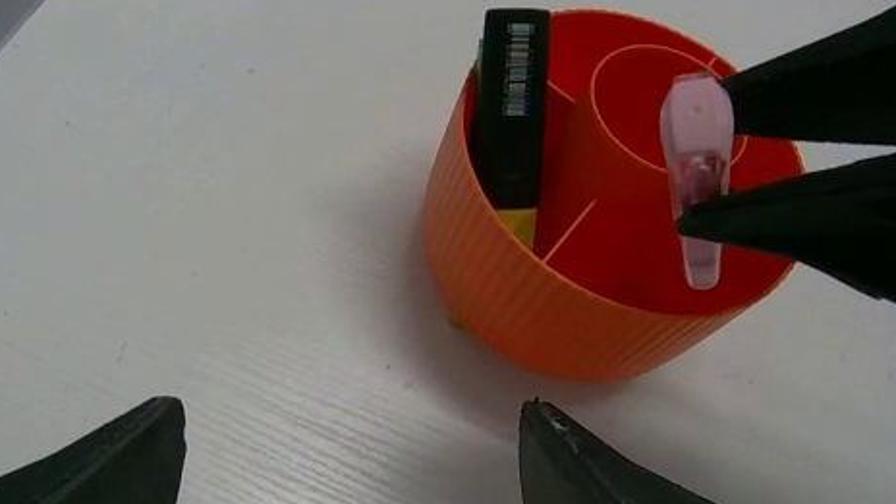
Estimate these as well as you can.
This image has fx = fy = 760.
> Do you know how far the fingertips are from the orange cup at (545, 294), in centimetres? Number only.
15.1
